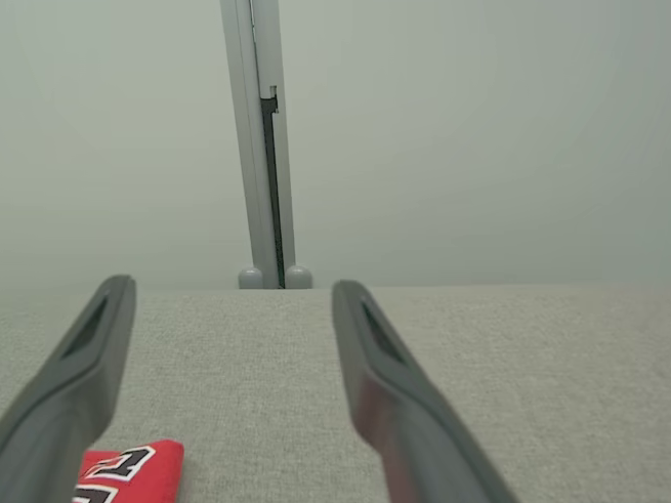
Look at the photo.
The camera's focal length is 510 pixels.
The depth of pixel column 539, row 46 is 0.616 m.
Seen from the camera, pixel column 592, row 467 lies at a depth of 0.268 m.
The estimated distance from pixel column 1, row 254 to pixel column 420, row 274 is 0.660 m.
The depth of pixel column 421, row 405 is 0.079 m.
A string stretched from pixel column 594, row 11 to pixel column 592, row 467 would measure 0.519 m.
The depth gap between pixel column 585, row 393 and the farther pixel column 1, row 254 is 0.414 m.
Comparing pixel column 420, row 274 and pixel column 594, row 11, the more distant object is pixel column 420, row 274.
The direct distance between pixel column 585, row 393 and pixel column 421, row 405 works out to 0.280 m.
